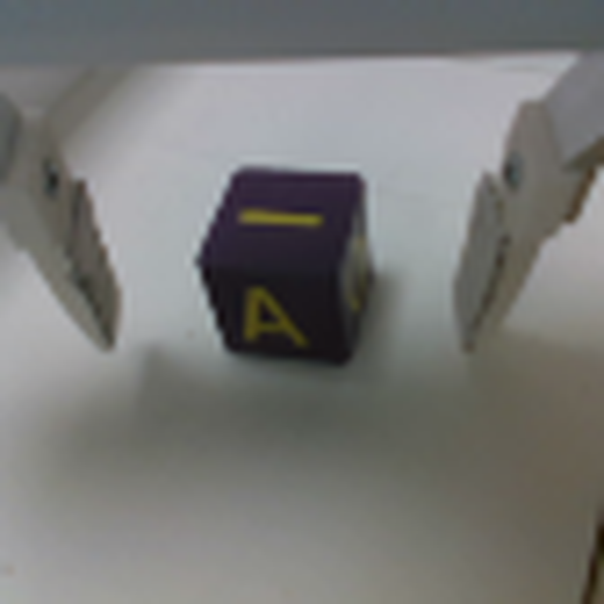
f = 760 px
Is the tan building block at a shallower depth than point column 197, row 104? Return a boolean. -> not in frame
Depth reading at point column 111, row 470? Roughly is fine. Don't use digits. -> eighteen centimetres
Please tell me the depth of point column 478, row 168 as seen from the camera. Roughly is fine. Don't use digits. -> twenty-three centimetres
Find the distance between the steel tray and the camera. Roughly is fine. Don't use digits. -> not visible
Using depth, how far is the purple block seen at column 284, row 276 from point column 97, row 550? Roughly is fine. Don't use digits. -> seven centimetres
